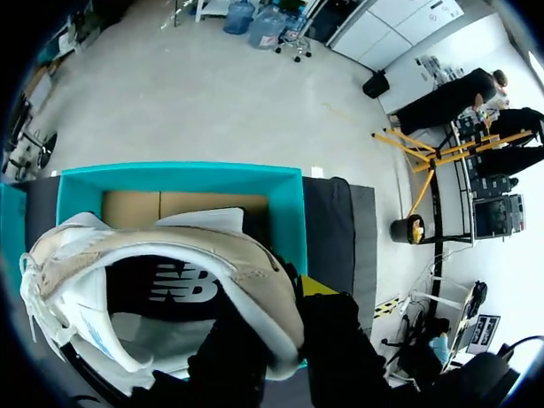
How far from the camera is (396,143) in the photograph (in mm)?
1478

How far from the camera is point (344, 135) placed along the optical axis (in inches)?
57.24

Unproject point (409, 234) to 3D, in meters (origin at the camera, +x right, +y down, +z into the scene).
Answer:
(1.151, 0.252, 1.240)

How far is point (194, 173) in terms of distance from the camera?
0.725ft

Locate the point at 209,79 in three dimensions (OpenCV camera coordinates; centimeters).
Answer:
(-51.2, -97.6, 116.7)

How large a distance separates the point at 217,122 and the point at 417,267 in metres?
2.46

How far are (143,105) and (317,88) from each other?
4.891 ft

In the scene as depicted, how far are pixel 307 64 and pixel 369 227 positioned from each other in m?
1.84

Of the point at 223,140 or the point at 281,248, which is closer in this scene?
the point at 281,248

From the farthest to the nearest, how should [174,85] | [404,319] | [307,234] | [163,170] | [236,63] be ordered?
[404,319]
[236,63]
[174,85]
[307,234]
[163,170]

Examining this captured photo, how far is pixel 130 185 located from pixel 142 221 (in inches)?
2.90

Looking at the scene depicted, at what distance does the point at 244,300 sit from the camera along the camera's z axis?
0.214 ft

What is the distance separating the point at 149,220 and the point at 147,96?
1322mm

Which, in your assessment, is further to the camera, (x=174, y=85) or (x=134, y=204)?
(x=174, y=85)

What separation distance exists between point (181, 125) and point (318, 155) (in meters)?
1.01

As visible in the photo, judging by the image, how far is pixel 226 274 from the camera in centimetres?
7.0

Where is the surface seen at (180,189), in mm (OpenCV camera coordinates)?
(-159, -25, 294)

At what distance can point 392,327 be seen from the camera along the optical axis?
135.3 cm

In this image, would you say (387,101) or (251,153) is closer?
(251,153)

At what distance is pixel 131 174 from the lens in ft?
0.64

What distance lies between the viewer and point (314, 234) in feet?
1.27

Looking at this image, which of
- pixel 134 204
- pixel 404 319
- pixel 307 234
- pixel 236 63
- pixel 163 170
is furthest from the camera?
pixel 404 319

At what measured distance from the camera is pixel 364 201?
1.470 feet
